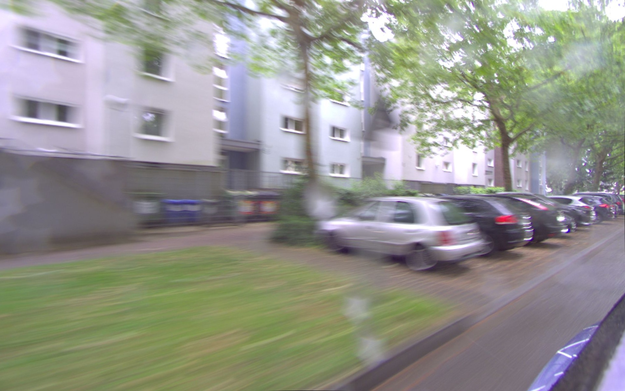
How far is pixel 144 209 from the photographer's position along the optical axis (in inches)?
479

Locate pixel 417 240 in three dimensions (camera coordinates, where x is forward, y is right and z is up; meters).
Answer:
(6.44, 2.17, -0.93)

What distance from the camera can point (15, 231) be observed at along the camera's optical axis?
7.62 m

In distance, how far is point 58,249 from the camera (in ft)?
25.6

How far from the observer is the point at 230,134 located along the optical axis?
69.4 feet

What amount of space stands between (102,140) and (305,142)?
9290 millimetres

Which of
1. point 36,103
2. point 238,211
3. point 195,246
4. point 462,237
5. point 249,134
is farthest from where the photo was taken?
point 249,134

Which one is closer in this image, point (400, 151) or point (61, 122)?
point (61, 122)

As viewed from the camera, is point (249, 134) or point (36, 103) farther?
point (249, 134)

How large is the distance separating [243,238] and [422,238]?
5.19 meters

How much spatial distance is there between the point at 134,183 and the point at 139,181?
7.7 inches

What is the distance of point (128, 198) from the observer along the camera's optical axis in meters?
10.5

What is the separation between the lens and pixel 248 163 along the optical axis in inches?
852

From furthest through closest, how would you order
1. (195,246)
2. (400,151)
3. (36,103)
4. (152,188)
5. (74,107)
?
(400,151) > (36,103) > (74,107) > (152,188) > (195,246)

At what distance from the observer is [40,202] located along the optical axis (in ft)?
26.0

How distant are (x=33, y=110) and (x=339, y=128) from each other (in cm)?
2000

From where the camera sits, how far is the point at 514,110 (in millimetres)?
18249

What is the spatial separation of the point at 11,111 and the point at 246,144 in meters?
10.5

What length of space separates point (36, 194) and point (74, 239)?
4.43 feet

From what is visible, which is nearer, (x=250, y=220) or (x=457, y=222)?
(x=457, y=222)

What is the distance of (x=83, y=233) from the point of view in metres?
8.50

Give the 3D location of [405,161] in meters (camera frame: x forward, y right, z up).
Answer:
(27.99, 8.39, 2.50)

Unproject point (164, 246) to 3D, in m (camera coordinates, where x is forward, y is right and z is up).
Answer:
(8.01, -3.56, -1.32)
